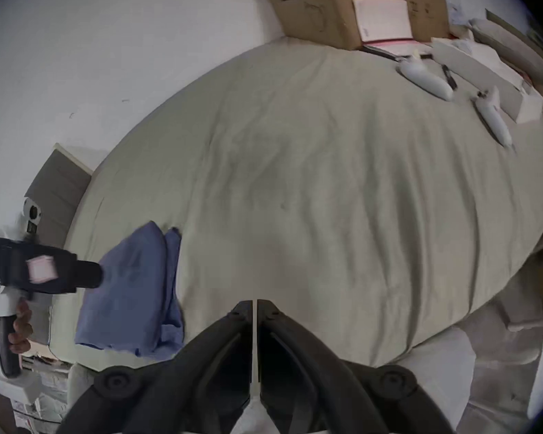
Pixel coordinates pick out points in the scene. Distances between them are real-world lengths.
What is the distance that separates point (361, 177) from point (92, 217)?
0.778 m

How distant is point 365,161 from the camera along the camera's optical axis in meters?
0.205

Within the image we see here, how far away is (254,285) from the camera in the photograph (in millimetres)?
184

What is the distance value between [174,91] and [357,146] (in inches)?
41.40

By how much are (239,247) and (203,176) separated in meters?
0.153

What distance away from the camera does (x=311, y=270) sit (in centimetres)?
17.2

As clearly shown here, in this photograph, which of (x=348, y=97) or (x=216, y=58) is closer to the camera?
(x=348, y=97)

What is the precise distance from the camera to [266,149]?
27.3 centimetres

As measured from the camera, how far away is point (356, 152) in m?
0.216

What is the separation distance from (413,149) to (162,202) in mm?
393

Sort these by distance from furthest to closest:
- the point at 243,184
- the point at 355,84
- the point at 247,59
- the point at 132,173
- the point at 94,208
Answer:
1. the point at 247,59
2. the point at 94,208
3. the point at 132,173
4. the point at 355,84
5. the point at 243,184

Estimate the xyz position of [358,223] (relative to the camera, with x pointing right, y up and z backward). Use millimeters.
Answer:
(84, -6, -177)

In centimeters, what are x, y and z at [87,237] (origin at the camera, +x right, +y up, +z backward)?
(-59.3, -6.2, -43.6)

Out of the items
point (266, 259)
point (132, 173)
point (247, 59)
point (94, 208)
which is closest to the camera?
point (266, 259)

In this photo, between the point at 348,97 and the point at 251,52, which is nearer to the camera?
the point at 348,97

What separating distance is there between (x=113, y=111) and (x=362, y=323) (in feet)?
4.443

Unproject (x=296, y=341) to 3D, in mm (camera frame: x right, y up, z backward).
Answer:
(10, -46, -63)

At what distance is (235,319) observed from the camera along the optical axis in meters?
0.079

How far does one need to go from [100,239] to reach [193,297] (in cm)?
39.4

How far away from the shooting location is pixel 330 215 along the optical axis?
0.191 metres

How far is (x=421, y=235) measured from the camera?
14.7 cm

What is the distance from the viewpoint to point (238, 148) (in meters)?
0.300

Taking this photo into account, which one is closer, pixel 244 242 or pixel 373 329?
pixel 373 329
